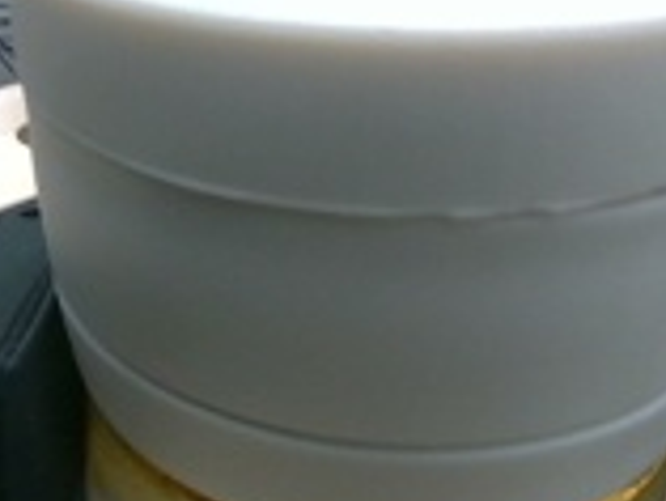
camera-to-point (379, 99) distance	50 millimeters.
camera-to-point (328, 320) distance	58 millimeters.
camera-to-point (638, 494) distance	75 millimeters.
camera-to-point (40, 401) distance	77 millimeters.
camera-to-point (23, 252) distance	86 millimeters.
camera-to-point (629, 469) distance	72 millimeters.
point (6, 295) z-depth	78 millimeters.
